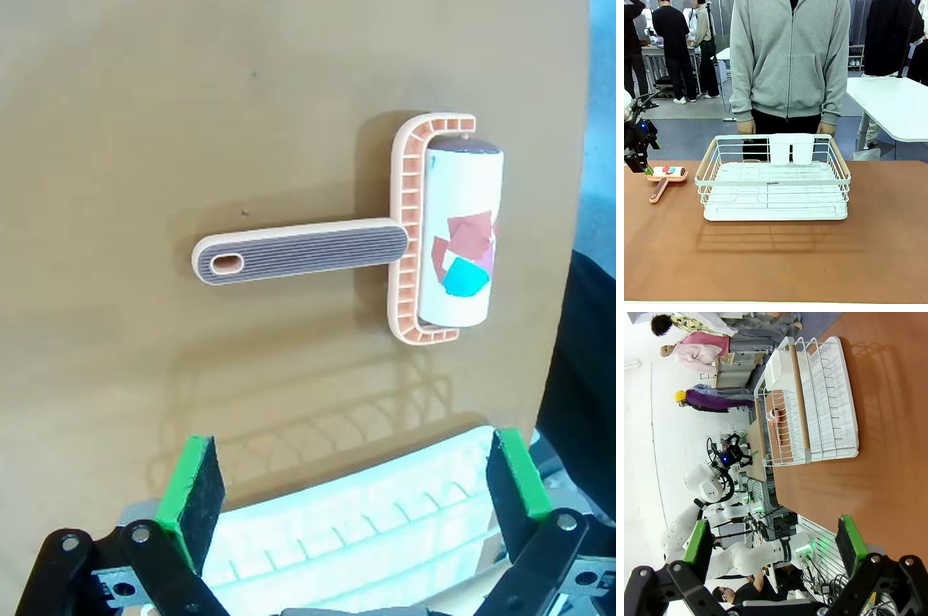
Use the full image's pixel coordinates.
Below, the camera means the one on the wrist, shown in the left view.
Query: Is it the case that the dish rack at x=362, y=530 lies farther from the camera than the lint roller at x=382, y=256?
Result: yes
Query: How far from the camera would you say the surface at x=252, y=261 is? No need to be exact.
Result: roughly 24 cm
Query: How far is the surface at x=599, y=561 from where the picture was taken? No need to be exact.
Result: roughly 8 cm
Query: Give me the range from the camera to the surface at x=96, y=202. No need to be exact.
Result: roughly 22 cm
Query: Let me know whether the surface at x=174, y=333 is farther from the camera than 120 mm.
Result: yes
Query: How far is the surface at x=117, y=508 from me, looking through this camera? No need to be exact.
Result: roughly 29 cm
